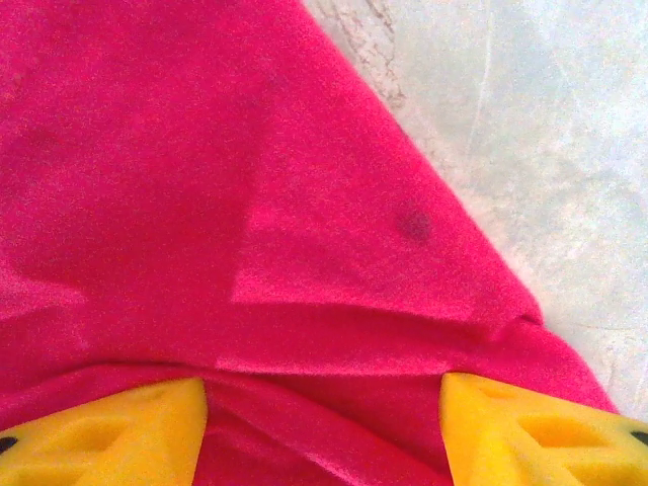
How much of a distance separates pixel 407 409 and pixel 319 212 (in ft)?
0.168

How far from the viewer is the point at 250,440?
0.093 meters

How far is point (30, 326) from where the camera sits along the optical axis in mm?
84

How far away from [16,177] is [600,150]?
0.120m

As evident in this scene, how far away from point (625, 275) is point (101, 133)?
12.2 cm

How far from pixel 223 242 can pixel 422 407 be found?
0.059 m

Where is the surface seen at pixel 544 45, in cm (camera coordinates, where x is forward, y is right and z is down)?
(7.7, 4.4, -3.9)

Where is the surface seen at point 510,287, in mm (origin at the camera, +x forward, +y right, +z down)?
(84, 41, 9)

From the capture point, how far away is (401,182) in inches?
3.00

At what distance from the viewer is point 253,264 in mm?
80

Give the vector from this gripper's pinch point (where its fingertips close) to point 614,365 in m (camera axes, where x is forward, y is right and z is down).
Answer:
(0.015, 0.081, -0.002)

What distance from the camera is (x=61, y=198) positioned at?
0.247 ft

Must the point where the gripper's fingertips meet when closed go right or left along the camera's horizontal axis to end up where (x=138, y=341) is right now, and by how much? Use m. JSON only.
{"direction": "left", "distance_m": 0.039}

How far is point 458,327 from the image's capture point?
8.5 cm

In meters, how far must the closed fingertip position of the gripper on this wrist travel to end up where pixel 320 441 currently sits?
0.010

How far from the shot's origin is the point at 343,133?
7.3 centimetres

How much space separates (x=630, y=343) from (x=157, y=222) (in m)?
0.123

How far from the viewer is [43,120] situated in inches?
2.81

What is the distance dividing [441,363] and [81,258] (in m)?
0.078

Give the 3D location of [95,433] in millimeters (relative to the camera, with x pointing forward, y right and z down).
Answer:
(71, -40, 34)

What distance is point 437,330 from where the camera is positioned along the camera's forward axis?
8.5 centimetres

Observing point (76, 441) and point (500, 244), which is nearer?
point (76, 441)
